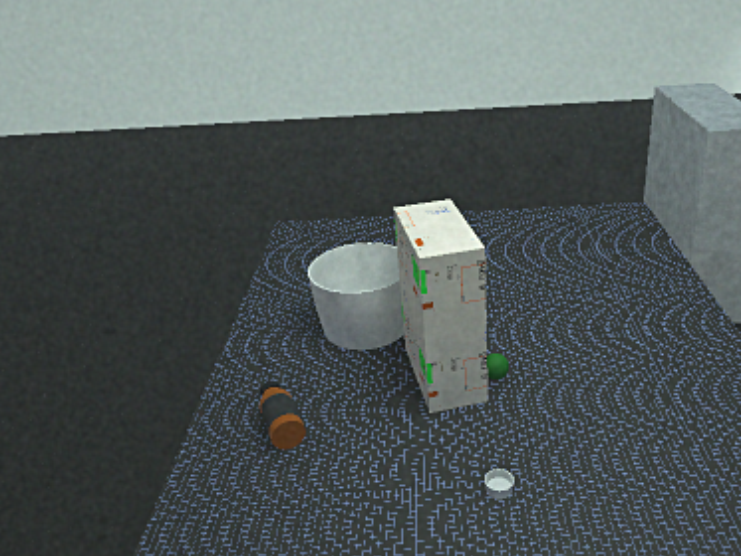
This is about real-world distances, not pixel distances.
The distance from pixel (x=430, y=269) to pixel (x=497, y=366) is 23.1 centimetres.
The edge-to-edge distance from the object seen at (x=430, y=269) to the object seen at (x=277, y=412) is 17.6 centimetres.
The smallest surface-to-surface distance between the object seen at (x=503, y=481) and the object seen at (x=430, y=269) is 14.4 centimetres.
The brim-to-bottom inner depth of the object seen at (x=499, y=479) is 1.2 centimetres.
